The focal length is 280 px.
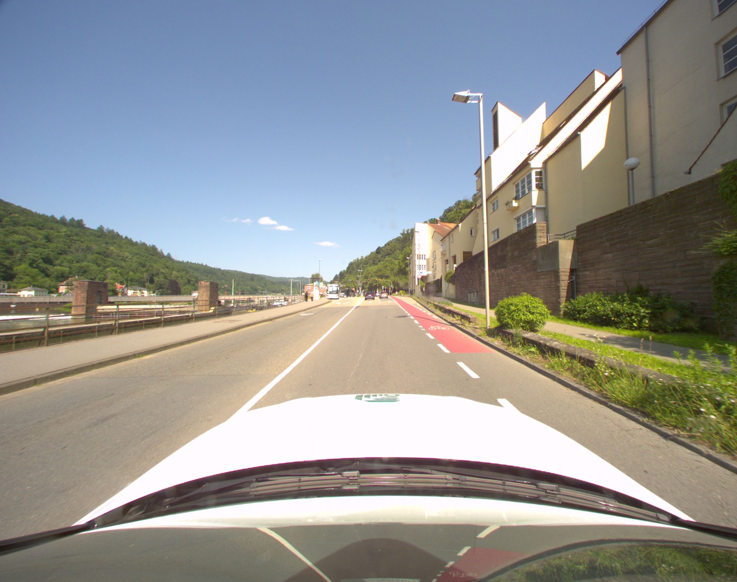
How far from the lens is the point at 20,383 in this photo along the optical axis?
186 inches

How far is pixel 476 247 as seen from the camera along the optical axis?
29431mm

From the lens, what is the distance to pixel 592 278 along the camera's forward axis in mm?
10618

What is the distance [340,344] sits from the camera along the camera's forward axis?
795cm

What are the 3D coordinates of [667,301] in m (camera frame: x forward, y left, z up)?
(7.27, -7.74, -0.33)

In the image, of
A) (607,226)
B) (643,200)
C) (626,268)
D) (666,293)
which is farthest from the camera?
(607,226)

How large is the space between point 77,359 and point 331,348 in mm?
5664

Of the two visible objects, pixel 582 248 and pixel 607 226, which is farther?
pixel 582 248

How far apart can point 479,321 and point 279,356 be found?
772 centimetres

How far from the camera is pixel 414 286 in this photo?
7456cm

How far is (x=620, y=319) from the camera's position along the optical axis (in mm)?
7714

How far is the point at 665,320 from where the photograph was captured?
23.5 ft

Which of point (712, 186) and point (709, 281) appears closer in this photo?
point (709, 281)

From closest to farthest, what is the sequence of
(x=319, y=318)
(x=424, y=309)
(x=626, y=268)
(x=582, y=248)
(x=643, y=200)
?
(x=643, y=200), (x=626, y=268), (x=582, y=248), (x=319, y=318), (x=424, y=309)

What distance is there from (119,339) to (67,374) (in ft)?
12.0

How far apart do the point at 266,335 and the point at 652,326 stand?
1172cm

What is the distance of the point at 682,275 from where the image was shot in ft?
24.5

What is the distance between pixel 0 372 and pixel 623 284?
1607 cm

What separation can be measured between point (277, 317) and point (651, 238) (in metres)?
17.4

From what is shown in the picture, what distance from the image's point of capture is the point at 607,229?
9862 millimetres

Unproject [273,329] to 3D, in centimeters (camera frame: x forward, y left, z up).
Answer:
(1188, 433, -173)

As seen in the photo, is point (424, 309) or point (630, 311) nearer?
point (630, 311)

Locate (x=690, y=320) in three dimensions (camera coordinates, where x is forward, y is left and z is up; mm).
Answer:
(7169, -8227, -791)
